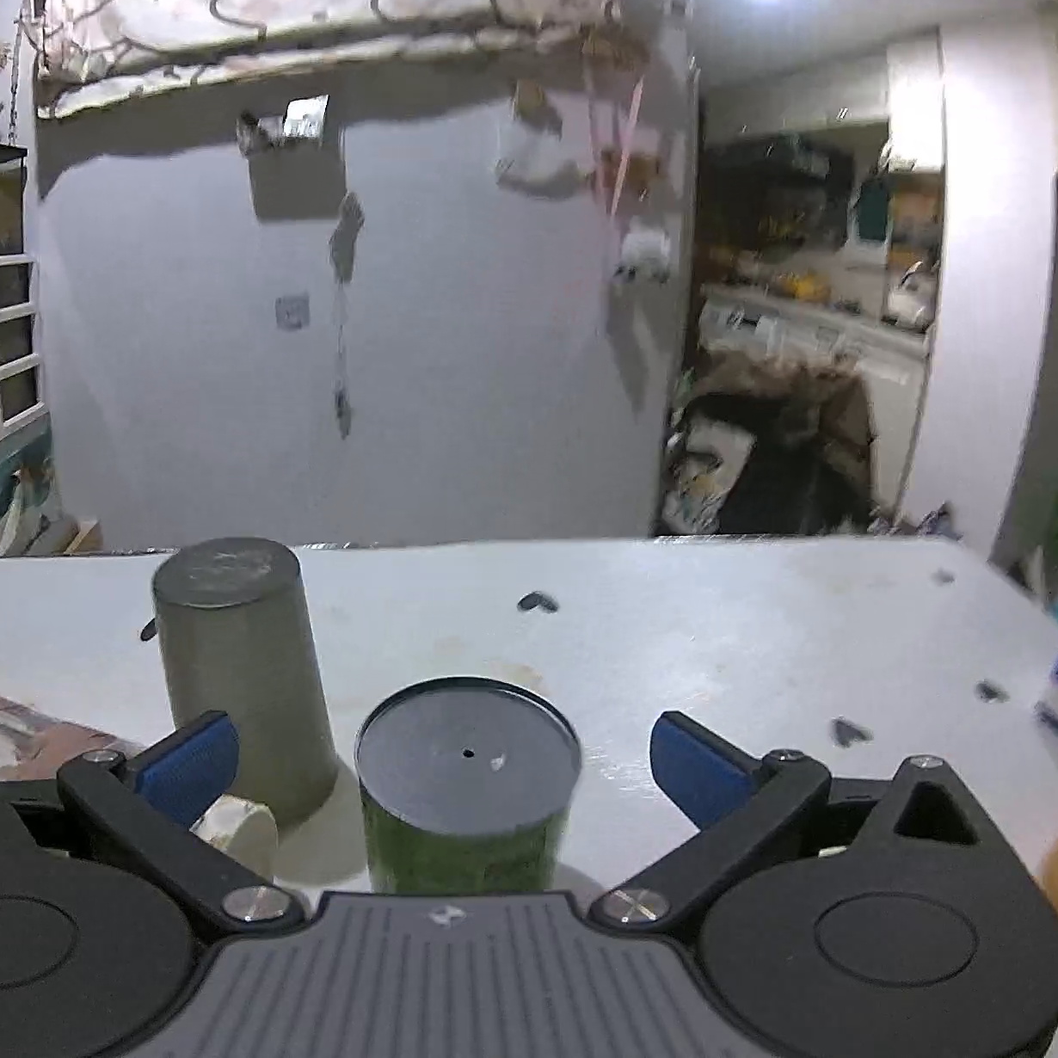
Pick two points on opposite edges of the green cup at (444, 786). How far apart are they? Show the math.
Physical size ≈ 6.8 cm
Opposite edges: (360, 786), (576, 786)
Apparent size = 576 − 360 = 216 px
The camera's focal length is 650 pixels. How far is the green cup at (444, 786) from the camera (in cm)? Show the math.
Distance = focal length × physical size ÷ apparent size = 650 × 6.8 ÷ 216 = 20.5 cm
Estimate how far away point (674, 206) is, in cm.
92.1
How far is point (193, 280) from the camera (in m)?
0.93
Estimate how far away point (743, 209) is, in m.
2.73
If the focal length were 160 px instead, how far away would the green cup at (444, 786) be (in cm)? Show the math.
Distance = focal length × physical size ÷ apparent size = 160 × 6.8 ÷ 216 = 5.0 cm
